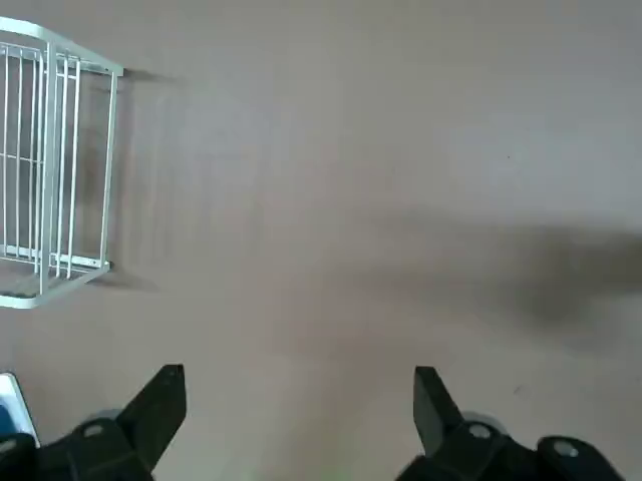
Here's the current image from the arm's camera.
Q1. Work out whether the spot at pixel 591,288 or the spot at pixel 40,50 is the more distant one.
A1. spot at pixel 591,288

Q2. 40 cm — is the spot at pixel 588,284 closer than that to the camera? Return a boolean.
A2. False

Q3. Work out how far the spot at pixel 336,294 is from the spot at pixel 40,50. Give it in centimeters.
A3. 54.5

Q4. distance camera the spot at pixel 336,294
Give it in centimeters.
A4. 63.7

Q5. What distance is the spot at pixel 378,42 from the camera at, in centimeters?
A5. 56.6

